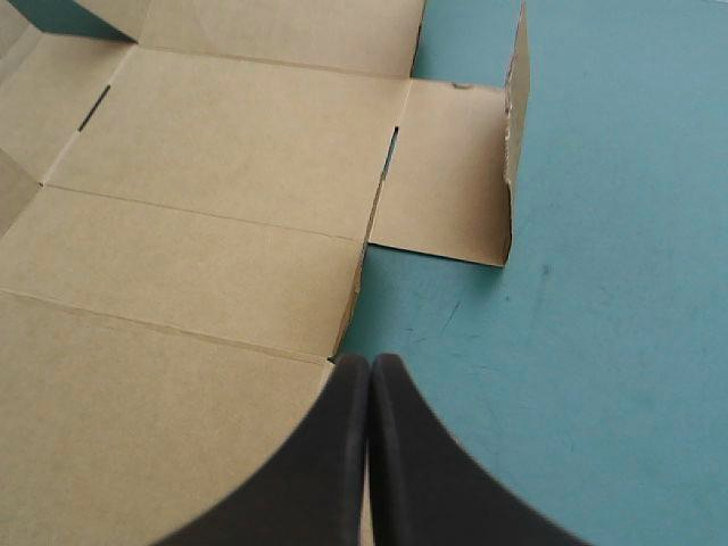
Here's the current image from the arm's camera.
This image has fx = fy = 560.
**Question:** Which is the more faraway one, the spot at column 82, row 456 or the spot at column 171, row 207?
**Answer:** It would be the spot at column 171, row 207.

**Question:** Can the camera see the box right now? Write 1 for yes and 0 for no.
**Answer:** 1

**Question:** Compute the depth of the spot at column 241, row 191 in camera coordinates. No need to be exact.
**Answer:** Close to 18 inches.

